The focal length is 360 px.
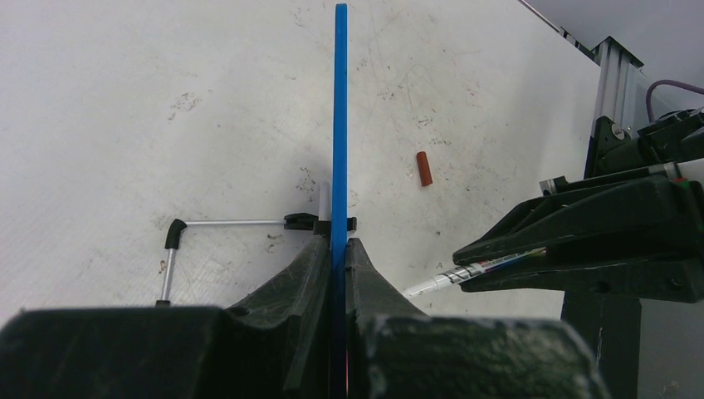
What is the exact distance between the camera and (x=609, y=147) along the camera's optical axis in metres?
0.57

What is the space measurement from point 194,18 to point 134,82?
3.99 inches

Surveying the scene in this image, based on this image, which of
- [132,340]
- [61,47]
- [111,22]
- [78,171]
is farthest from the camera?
[111,22]

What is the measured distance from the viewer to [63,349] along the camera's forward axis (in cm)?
3.2

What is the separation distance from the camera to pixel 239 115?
1.199 feet

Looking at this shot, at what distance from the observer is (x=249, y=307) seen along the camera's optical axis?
0.08m

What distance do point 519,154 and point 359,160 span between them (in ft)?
0.81

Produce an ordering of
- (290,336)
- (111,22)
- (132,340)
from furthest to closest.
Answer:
(111,22)
(290,336)
(132,340)

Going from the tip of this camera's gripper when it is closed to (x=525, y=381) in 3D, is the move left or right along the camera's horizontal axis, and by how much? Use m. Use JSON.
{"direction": "right", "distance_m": 0.020}

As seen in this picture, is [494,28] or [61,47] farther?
[494,28]

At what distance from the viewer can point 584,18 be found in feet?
2.20

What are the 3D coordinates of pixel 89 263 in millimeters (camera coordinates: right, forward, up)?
(-207, 281, -47)

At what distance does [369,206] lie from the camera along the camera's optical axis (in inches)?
15.29

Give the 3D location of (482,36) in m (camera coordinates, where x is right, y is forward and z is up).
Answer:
(0.205, 0.549, 0.257)

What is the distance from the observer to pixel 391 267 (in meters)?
0.38

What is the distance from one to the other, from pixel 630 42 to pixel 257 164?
754mm

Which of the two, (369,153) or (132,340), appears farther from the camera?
(369,153)

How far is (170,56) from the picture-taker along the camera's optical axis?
35.7 cm

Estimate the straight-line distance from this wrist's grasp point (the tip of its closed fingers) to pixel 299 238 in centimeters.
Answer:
20.7

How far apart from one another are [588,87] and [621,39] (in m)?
0.17

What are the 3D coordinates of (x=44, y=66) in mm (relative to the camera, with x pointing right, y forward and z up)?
(-269, 312, 121)

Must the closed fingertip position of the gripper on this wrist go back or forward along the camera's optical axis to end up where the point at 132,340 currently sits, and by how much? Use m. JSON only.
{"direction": "back", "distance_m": 0.117}

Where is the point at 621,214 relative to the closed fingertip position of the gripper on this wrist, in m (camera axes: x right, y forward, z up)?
(0.151, 0.042, 0.012)

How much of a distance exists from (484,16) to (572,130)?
228 millimetres

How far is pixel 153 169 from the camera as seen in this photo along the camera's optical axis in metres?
0.32

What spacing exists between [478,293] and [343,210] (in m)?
0.33

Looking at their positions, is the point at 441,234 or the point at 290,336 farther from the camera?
the point at 441,234
